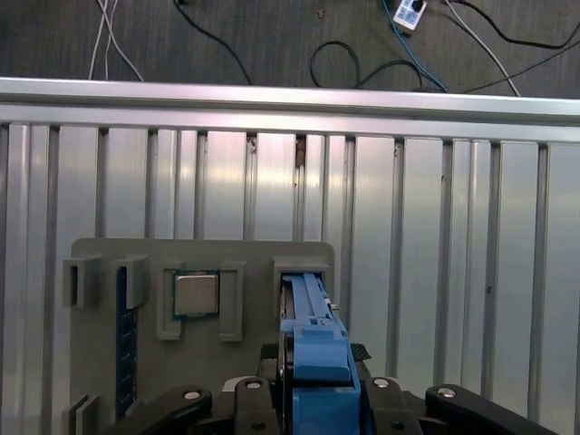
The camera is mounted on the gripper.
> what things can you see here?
there's a gripper, a grey fixture, a square silver chip, a dark blue stick-like part, a ridged metal surface and several cables.
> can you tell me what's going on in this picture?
a black and blue gripper is positioned over a grey fixture on a ridged metal surface, with some cables on the floor beyond it.
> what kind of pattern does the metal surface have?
long parallel ridges and grooves
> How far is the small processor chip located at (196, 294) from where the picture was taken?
27.2 cm
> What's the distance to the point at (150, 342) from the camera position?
28.1 cm
